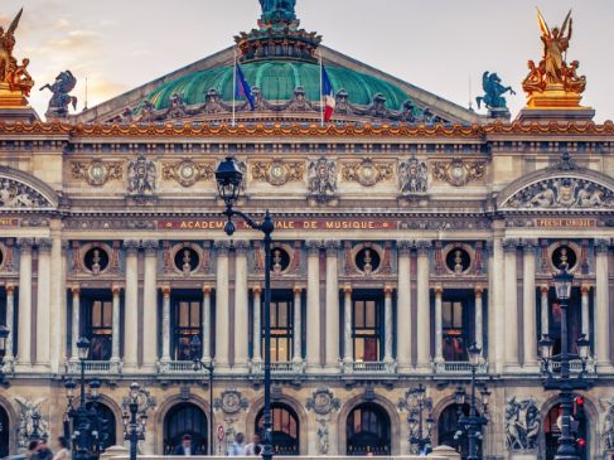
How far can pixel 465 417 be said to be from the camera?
78068mm

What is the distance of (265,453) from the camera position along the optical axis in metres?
49.1

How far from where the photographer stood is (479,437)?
78199mm

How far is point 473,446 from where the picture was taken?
71.4 m

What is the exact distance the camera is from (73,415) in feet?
257

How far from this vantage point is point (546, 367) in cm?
7291

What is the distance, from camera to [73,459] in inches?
3050

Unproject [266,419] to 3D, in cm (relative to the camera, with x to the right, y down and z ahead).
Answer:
(-92, 432, 4865)

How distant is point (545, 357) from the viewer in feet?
237

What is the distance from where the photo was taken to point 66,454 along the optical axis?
44791mm
